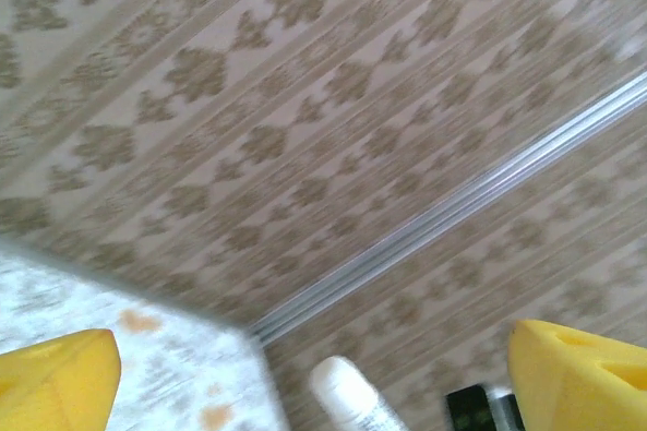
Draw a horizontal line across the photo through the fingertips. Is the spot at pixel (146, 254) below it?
no
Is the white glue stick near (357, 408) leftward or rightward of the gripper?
right
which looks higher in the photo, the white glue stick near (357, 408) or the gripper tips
the gripper tips
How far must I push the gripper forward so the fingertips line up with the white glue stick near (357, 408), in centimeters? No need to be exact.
7 cm
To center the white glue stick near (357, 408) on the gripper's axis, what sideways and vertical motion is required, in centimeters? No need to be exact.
3 cm right; 12 cm down
